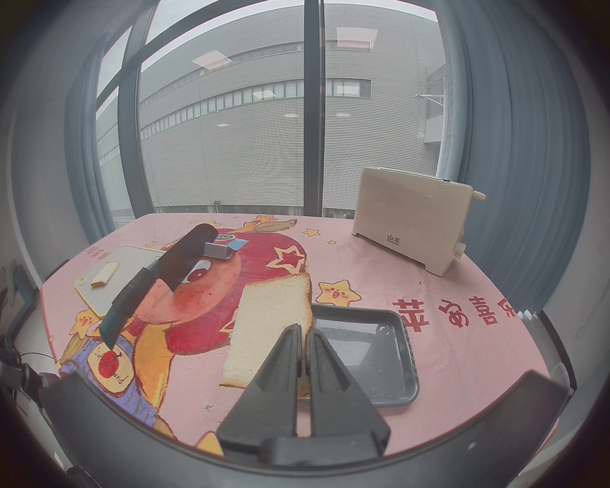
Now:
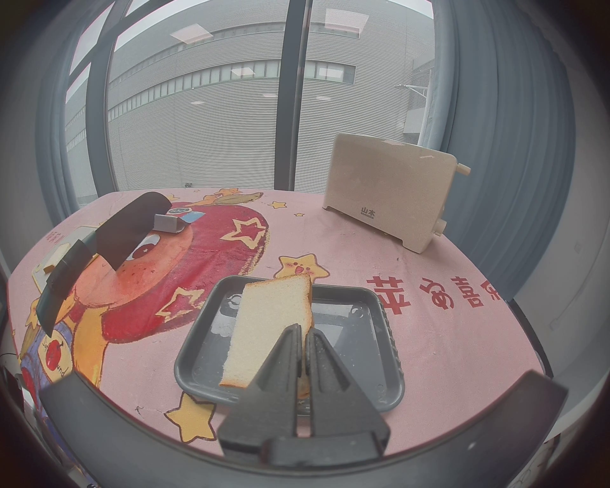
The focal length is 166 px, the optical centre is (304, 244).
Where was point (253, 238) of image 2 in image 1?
[294, 266]
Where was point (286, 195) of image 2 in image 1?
[318, 222]
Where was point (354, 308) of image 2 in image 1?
[381, 326]
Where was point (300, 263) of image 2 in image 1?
[336, 288]
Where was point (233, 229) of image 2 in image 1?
[276, 256]
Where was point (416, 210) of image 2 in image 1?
[436, 237]
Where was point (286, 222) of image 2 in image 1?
[321, 250]
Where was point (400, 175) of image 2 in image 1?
[421, 206]
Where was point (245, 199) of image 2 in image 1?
[282, 227]
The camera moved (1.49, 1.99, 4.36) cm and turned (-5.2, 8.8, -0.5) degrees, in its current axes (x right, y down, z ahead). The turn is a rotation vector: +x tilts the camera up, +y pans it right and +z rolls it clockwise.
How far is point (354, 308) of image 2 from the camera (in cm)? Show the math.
Same point in image 1: (381, 326)
Lens distortion: too large to triangulate
Depth by eye ≈ 14.9 cm
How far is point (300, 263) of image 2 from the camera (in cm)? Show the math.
Same point in image 1: (336, 288)
Lens distortion: small
With the camera's turn undone = (336, 288) rotated by (5.2, -8.8, 0.5) degrees = (309, 272)
Disparity in x = 309 - 300 = 9 px, too small to triangulate
Depth by eye ≈ 20.3 cm
